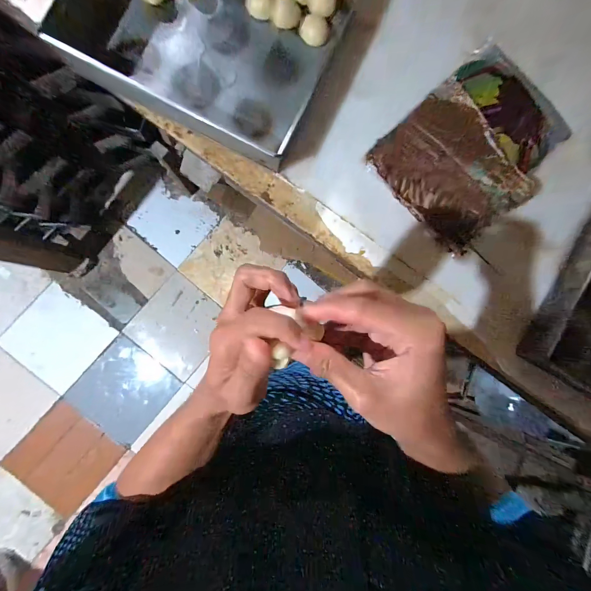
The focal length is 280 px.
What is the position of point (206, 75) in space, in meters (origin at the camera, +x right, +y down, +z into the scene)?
(-0.170, -0.422, 0.529)

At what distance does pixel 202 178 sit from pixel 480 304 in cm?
103.5

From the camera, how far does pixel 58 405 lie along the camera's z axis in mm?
1424

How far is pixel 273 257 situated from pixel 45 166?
989mm

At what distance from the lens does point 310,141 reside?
0.54 m

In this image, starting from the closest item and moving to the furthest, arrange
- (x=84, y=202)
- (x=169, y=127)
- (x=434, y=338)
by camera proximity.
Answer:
1. (x=434, y=338)
2. (x=169, y=127)
3. (x=84, y=202)

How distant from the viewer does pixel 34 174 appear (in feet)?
3.50

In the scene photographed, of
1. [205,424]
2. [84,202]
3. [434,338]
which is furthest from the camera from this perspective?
[84,202]

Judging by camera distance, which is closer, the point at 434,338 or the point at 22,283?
the point at 434,338

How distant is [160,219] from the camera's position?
1.40 metres

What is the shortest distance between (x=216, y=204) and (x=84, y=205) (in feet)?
1.90

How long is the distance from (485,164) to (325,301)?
1.679 feet

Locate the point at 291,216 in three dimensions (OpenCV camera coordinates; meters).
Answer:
(-0.007, -0.151, 0.530)

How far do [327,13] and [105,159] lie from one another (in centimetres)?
112.2

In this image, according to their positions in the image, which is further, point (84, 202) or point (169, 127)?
point (84, 202)

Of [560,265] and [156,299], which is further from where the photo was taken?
[156,299]

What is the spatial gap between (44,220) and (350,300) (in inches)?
59.77

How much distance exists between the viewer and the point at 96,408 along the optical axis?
1.34m

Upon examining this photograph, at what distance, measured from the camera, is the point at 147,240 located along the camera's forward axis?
1.40 metres

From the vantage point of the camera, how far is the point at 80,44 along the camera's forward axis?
0.45 metres

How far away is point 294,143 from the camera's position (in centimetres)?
52.8

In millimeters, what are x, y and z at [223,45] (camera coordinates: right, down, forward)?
(-138, -480, 528)

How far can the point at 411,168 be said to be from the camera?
536 mm
